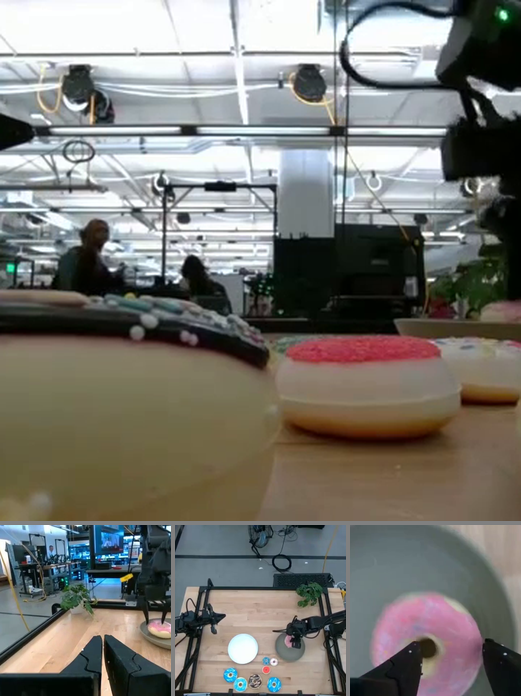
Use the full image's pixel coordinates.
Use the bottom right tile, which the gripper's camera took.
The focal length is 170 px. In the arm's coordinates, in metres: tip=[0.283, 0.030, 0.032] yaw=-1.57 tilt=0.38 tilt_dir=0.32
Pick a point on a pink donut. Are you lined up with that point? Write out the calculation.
Pink donut: pixel (425, 646)
Where the gripper would land: (452, 643)
Gap right in the picture ≈ -0.020 m
Gap up in the picture ≈ -0.003 m
Picture right, in the arm's axes = (cos(yaw), sin(yaw)) = (cos(-1.57), sin(-1.57)) = (0.001, -1.000)
Picture up, in the arm's axes = (-sin(yaw), cos(yaw)) = (1.000, 0.001)
Move = gap right * picture right + gap up * picture up = -0.020 * (0.001, -1.000) + (-0.003) * (1.000, 0.001) = (-0.003, 0.020) m
Target = tip + move = (0.283, 0.030) + (-0.003, 0.020) = (0.280, 0.050) m
Distance to move = sqrt((-0.003)^2 + 0.020^2) = 0.02022 m
Lined up (within 0.02 m)? 0.02022 >= 0.02, so no
